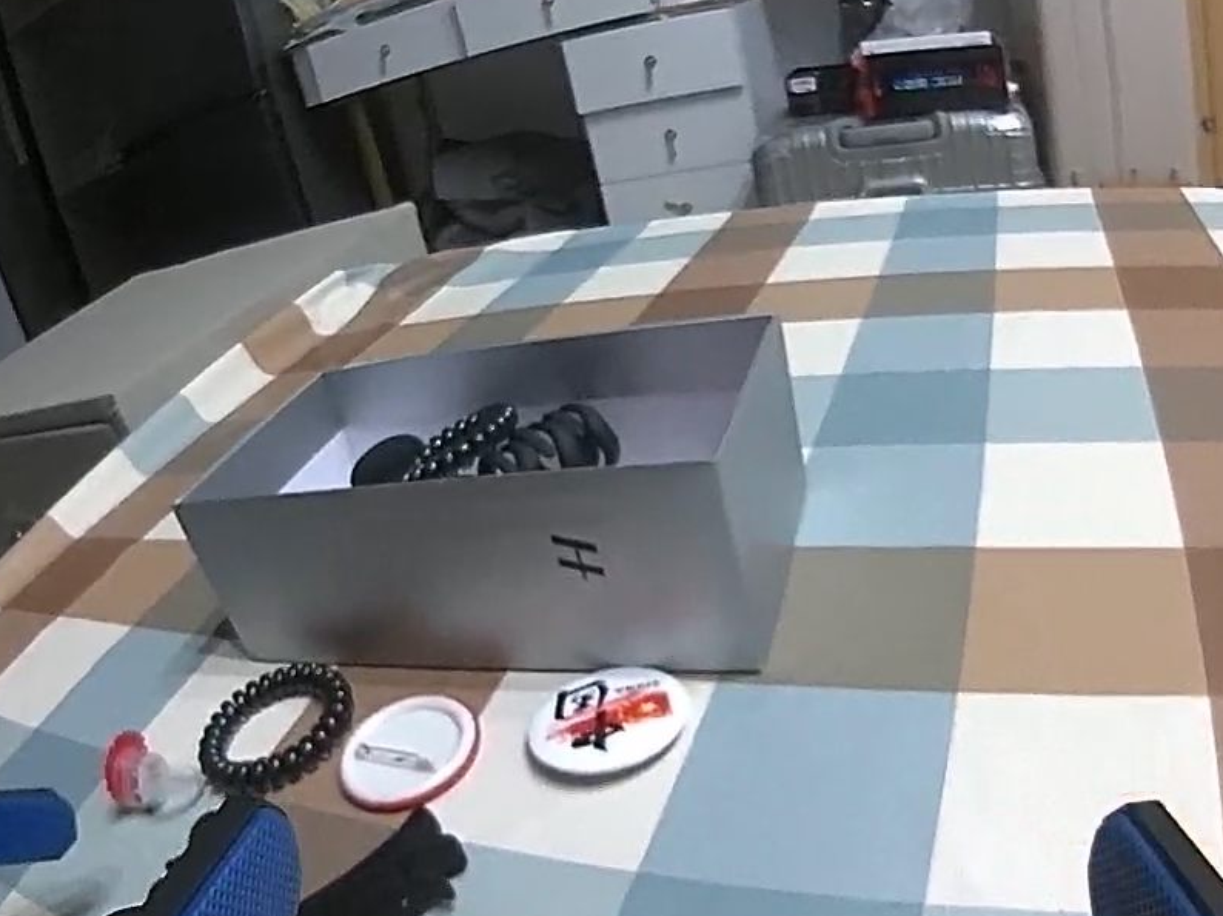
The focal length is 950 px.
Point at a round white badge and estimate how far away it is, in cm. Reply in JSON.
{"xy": [609, 722], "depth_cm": 23.5}
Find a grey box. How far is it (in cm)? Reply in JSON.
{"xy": [660, 554], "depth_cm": 23.4}
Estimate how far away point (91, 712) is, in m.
0.29
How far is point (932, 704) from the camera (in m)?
0.23
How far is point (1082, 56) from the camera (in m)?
1.41
